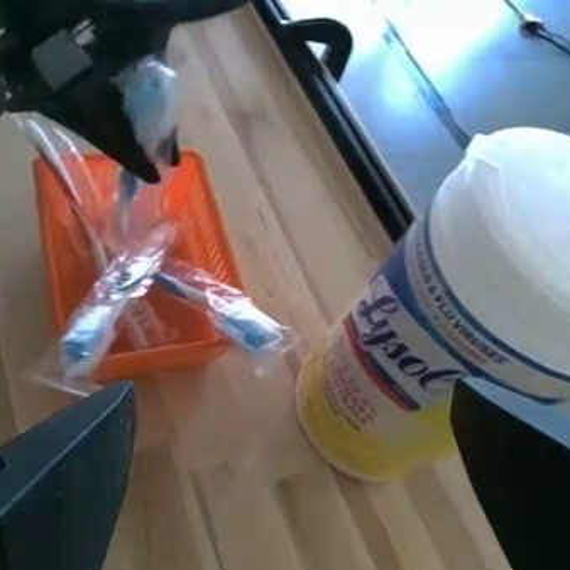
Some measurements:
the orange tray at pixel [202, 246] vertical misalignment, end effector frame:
down by 0.040 metres
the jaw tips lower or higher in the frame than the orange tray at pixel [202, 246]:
lower
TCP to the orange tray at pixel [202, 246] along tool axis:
0.269 metres
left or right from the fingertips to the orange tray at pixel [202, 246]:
left
